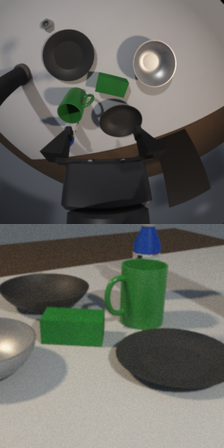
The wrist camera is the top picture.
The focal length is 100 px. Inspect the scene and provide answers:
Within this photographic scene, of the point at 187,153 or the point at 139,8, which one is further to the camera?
the point at 187,153

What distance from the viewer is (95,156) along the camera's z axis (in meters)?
2.203

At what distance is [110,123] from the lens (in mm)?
443

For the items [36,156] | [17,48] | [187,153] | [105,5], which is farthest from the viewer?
[187,153]

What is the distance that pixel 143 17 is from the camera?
210 millimetres

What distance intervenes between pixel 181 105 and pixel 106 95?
1.136 feet

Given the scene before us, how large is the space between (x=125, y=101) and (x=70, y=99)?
203 millimetres

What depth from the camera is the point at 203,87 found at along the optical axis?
354mm

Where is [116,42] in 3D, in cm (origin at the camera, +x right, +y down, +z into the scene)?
(2.0, -20.3, 26.1)

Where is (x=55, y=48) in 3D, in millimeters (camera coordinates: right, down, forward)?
(-168, -201, 246)

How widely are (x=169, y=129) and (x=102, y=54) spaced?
0.487 m

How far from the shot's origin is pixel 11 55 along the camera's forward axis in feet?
0.725

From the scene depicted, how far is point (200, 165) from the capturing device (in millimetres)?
1146

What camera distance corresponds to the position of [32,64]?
0.265m

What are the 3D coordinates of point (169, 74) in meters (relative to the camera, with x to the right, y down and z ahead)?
(0.190, -0.120, 0.292)

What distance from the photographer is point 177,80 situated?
0.340 metres

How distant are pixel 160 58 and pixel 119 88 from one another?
17.5cm

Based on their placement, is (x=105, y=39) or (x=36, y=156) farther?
(x=36, y=156)

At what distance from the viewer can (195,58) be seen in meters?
0.279

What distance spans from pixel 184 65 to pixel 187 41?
93 millimetres

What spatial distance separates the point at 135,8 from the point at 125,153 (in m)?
2.347

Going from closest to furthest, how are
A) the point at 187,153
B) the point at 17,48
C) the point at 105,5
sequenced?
1. the point at 105,5
2. the point at 17,48
3. the point at 187,153
